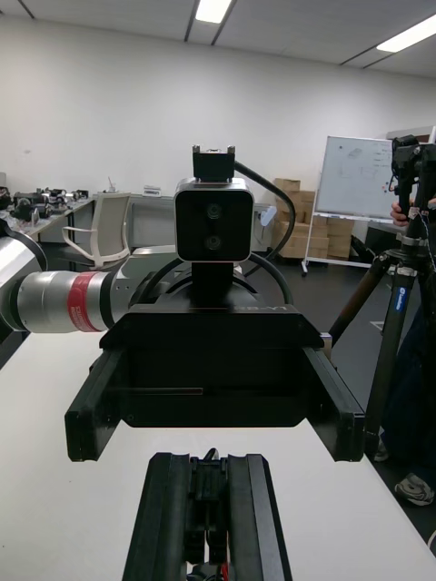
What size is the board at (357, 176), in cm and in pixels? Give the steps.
True span: about 87.4 cm
Opposite edges: (354, 215), (360, 138)
Span in pixels = sqrt((360 - 354)^2 + (215 - 138)^2) = 77 px
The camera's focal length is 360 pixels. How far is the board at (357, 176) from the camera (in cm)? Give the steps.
Depth = focal length * true span / span in pixels = 360 * 87.4 / 77 = 408.6 cm
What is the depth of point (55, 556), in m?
0.428
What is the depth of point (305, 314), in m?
3.432
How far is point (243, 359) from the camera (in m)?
0.189
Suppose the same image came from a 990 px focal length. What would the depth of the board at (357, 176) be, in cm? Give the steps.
Depth = focal length * true span / span in pixels = 990 * 87.4 / 77 = 1123.7 cm
